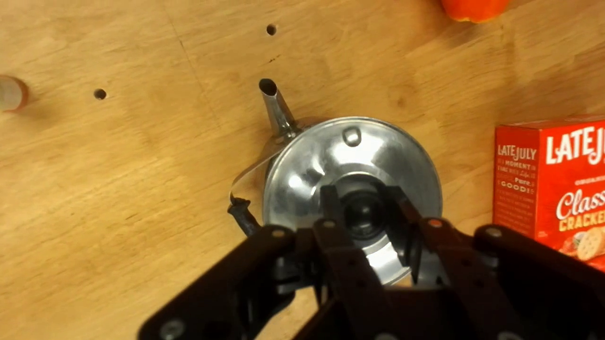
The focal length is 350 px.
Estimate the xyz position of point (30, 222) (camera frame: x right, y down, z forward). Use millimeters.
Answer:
(-238, 44, 303)

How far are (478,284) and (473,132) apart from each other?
35.3 cm

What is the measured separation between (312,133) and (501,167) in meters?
0.317

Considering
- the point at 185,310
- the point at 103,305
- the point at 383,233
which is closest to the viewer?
the point at 185,310

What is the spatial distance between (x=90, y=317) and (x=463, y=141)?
0.430m

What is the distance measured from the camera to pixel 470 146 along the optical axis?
0.402 m

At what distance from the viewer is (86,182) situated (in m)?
0.308

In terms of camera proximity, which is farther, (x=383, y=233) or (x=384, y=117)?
(x=384, y=117)

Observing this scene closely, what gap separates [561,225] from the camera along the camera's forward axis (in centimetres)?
38.0

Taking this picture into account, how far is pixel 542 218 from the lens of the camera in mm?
371

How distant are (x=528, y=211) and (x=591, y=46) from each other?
22.0 cm

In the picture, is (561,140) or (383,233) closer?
(383,233)

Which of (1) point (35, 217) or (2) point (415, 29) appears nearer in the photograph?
(1) point (35, 217)

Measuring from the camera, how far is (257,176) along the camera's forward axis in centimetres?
34.5

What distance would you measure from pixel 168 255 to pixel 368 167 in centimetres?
24.3

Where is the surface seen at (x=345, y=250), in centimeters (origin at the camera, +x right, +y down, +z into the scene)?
(1.2, 2.4, 10.3)

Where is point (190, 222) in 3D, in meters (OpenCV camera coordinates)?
(-0.110, 0.049, 0.337)

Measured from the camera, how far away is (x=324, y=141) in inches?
7.14

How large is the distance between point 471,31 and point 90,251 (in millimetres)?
443

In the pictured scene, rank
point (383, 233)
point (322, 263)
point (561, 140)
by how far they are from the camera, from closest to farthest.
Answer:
point (322, 263)
point (383, 233)
point (561, 140)

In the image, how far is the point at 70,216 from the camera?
0.310m

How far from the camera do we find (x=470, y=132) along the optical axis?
0.398 m

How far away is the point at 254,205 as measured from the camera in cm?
35.0
